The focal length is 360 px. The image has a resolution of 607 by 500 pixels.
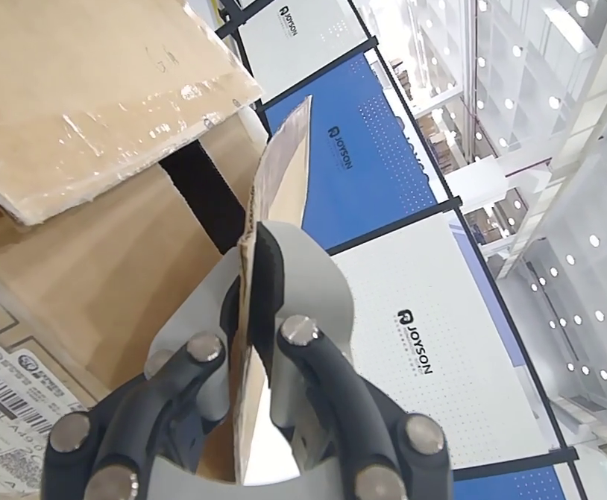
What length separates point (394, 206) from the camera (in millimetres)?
2458

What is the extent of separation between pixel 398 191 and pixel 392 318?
81.7 cm

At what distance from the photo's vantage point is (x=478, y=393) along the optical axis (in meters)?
2.084

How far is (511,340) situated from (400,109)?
160.1 centimetres

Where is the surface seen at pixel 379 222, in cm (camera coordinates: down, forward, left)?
(-15.3, 247.3, -47.4)

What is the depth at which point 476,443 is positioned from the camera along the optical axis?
2.035 metres

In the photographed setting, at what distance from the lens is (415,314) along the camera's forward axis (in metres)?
2.283

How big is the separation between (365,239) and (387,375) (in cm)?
83.8

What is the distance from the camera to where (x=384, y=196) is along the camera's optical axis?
2493mm

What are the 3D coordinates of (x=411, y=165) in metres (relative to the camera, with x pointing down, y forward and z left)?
(-0.531, 2.474, -0.692)

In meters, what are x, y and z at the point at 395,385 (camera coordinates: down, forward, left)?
(0.814, 2.242, -0.512)

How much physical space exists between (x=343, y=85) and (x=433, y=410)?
2.286m

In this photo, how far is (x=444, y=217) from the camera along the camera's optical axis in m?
2.338

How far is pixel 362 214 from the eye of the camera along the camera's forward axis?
252.3 centimetres

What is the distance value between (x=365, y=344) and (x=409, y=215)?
861 millimetres

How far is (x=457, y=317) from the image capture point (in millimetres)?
2197

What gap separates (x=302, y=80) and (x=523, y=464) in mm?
2866

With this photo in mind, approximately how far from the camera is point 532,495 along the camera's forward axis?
1894 mm
